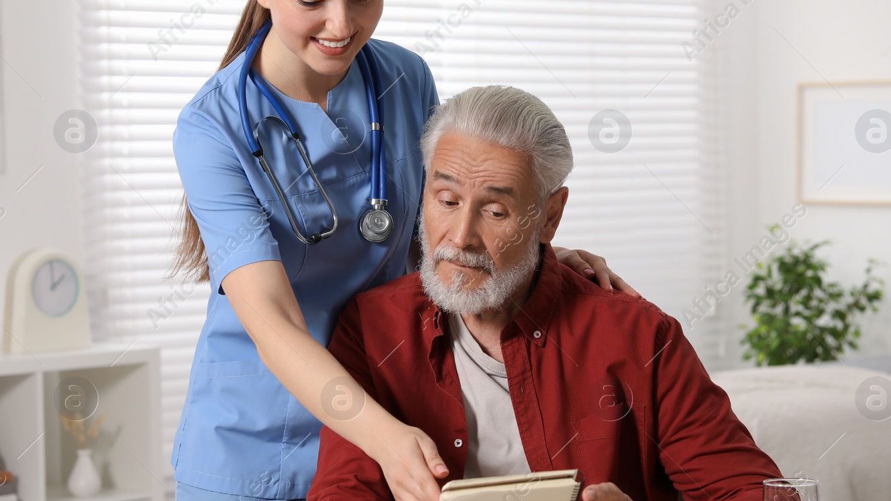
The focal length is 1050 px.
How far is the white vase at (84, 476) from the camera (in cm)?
342.8
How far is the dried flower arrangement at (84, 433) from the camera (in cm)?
352.1
